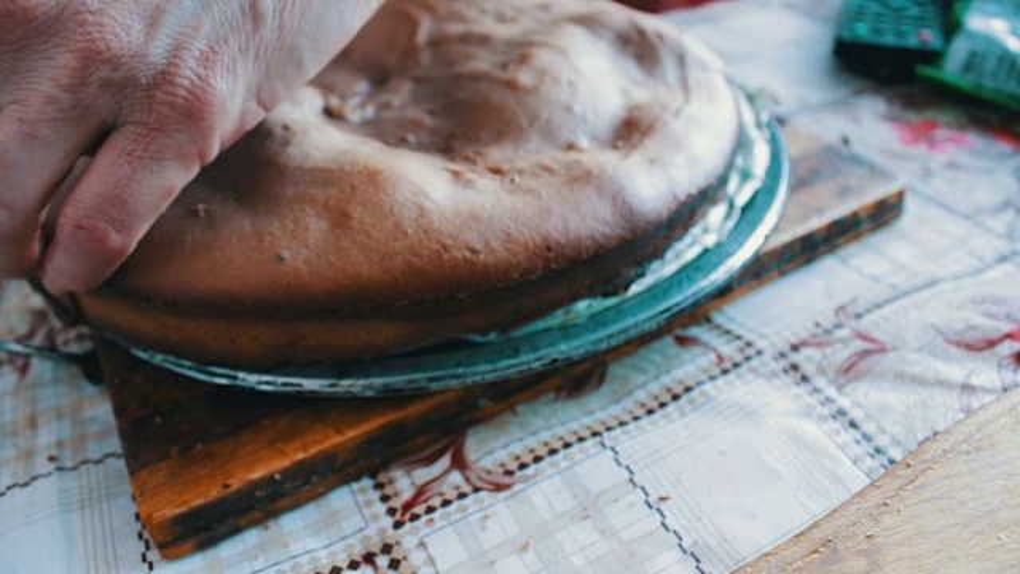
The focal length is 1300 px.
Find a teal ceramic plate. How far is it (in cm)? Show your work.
Location: (577, 321)
Edge pixels: (156, 364), (788, 196)
Size in the image = sqrt((788 - 156)^2 + (364 - 196)^2) = 654 px
Physical size: about 26.5 cm
Depth = focal length * physical size / size in the image = 1300 * 26.5 / 654 = 52.7 cm
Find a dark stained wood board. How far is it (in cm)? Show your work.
Location: (348, 442)
Edge pixels: (137, 493), (902, 193)
Size in the image = sqrt((902 - 137)^2 + (493 - 193)^2) = 822 px
Physical size: about 32.6 cm
Depth = focal length * physical size / size in the image = 1300 * 32.6 / 822 = 51.6 cm
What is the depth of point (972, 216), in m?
0.667
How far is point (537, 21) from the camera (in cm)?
61.5
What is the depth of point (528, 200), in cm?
51.2
